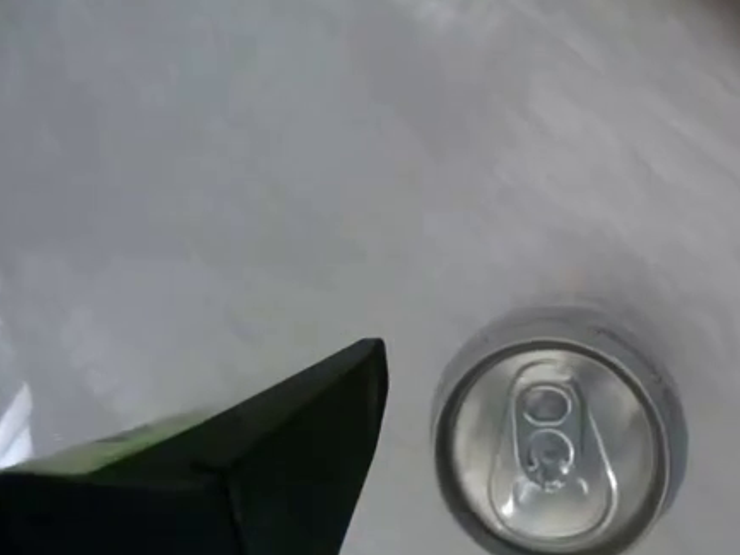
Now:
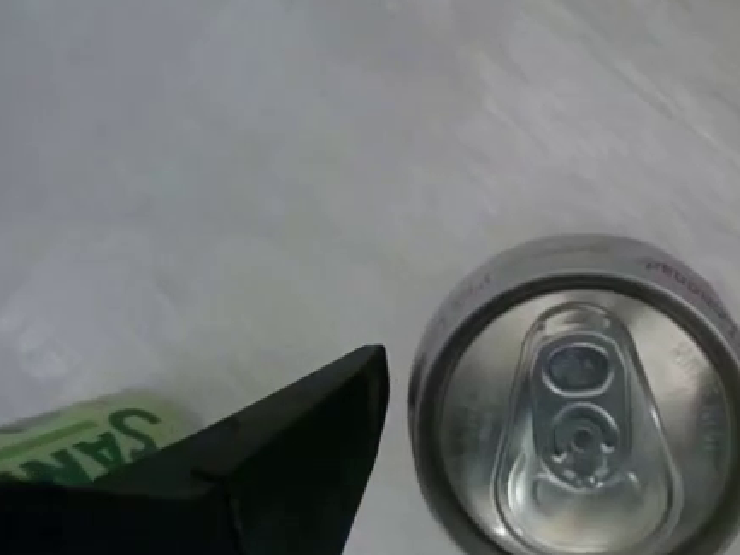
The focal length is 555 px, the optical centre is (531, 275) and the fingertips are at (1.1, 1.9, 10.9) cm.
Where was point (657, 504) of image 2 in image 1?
[599, 503]
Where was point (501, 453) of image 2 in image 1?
[492, 461]
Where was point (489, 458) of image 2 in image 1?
[484, 465]
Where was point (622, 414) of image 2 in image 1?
[576, 438]
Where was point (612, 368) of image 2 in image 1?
[570, 406]
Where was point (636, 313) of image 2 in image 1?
[588, 368]
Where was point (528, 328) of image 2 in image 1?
[513, 375]
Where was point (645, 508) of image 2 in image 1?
[591, 505]
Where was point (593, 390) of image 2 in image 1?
[556, 420]
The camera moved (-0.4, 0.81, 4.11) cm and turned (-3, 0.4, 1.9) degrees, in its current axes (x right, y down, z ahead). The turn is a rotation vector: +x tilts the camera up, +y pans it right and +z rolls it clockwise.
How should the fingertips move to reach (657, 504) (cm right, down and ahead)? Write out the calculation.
Match in image 1: (599, 503)
Lens distortion: small
With the camera's turn undone = (599, 503) rotated by (3, -0.4, -1.9) degrees = (601, 467)
Disparity in x = 601 − 657 = -56 px
Pixels from centre = 601 − 531 = 70 px
Depth = (focal length × move right − pixels from centre × move ahead) / disparity = (555 × (-0.4) − 70 × 4.11) / (-56) = (-222 − 287.7) / (-56) = -509.7 / (-56) = 9.1 cm
Right of the camera = (x − centre x) × depth / focal length = (657 − 531) × 9.1 / 555 = 2.1 cm
Down from the camera = (y − centre y) × depth / focal length = (504 − 275) × 9.1 / 555 = 3.8 cm
Offset = (right, down, depth) − fingertips = (2.1, 3.8, 9.1) − (1.1, 1.9, 10.9) = (1.0, 1.9, -1.8) cm
Between the fingers? maybe
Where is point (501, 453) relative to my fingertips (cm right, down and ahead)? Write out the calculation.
Match in image 1: (492, 461)
Lens distortion: small
With the camera's turn undone = (492, 461) rotated by (3, -0.4, -1.9) degrees = (494, 431)
Disparity in y = 431 − 453 = -22 px
Pixels from centre = 431 − 275 = 156 px
Depth = (focal length × move down − pixels from centre × move ahead) / disparity = (555 × 0.81 − 156 × 4.11) / (-22) = (449.55 − 641.16) / (-22) = -191.61 / (-22) = 8.7 cm
Right of the camera = (x − centre x) × depth / focal length = (501 − 531) × 8.7 / 555 = -0.5 cm
Down from the camera = (y − centre y) × depth / focal length = (453 − 275) × 8.7 / 555 = 2.8 cm
Offset = (right, down, depth) − fingertips = (-0.5, 2.8, 8.7) − (1.1, 1.9, 10.9) = (-1.6, 0.9, -2.2) cm
Between the fingers? yes
